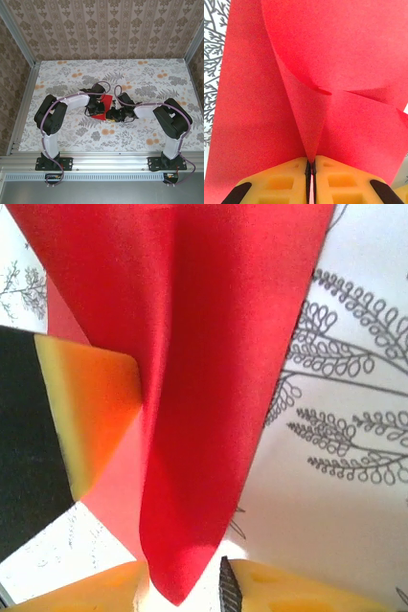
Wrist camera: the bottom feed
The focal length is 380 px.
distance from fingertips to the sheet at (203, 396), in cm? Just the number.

4.5

